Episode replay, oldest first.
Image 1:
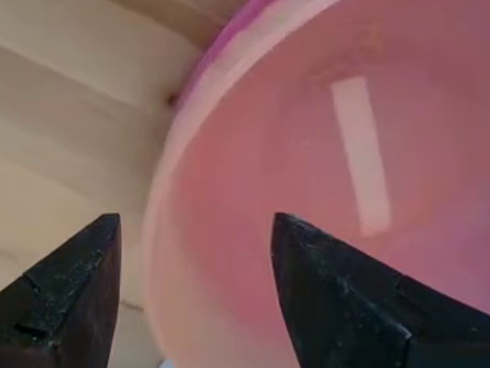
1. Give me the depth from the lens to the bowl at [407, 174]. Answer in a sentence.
It's 21.7 centimetres away.
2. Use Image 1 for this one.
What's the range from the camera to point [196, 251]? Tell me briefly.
Roughly 18.6 centimetres from the viewpoint.
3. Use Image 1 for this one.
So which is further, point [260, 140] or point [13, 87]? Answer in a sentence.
It's point [260, 140].
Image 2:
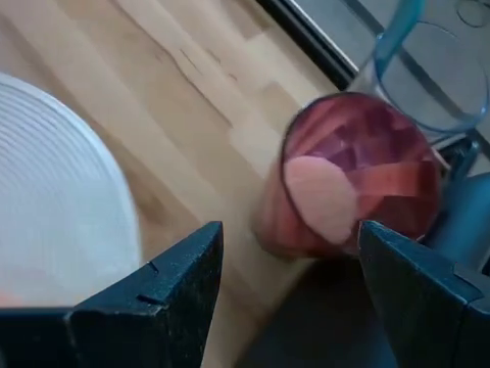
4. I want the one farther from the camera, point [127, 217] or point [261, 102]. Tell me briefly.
Point [261, 102], I'd say.
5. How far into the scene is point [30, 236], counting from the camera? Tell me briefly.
Looks like 27.4 centimetres.
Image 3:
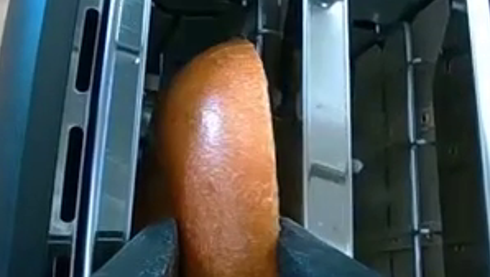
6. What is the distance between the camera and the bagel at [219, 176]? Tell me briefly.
9.7 centimetres from the camera.
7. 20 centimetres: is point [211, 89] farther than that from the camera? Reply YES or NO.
NO
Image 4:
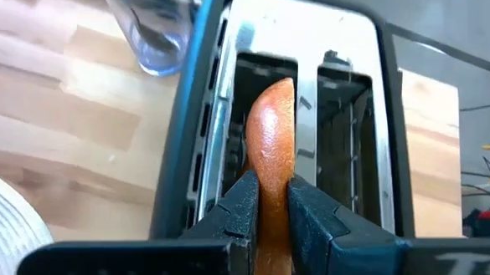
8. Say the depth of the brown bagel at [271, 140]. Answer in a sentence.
It's 10.2 centimetres away.
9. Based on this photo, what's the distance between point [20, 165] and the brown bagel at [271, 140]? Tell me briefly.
About 29.5 centimetres apart.
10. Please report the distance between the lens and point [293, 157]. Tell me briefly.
10.2 centimetres, roughly.
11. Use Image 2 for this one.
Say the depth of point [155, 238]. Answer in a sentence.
Point [155, 238] sits about 29.1 centimetres away.
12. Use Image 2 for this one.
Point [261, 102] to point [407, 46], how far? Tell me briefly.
Roughly 15.8 centimetres.
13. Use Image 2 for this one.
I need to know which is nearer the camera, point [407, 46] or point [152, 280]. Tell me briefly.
point [152, 280]
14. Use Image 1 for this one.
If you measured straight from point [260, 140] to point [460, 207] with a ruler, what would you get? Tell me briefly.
Approximately 9.5 centimetres.
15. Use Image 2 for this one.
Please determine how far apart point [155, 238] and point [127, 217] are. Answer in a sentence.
My estimate is 3.0 centimetres.
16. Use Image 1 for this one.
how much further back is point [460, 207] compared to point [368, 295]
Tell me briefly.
Something like 15.2 centimetres.
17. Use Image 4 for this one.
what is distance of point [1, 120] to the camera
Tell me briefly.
Close to 28.7 centimetres.
